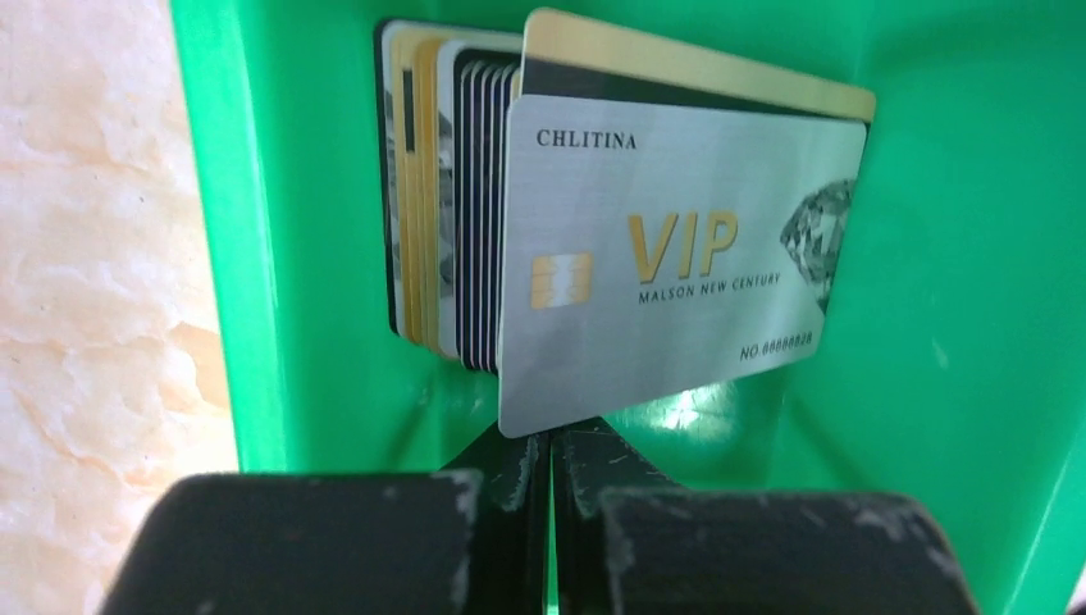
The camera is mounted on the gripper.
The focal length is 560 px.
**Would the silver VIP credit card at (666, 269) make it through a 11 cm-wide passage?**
Yes.

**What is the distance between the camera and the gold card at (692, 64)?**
8.9 cm.

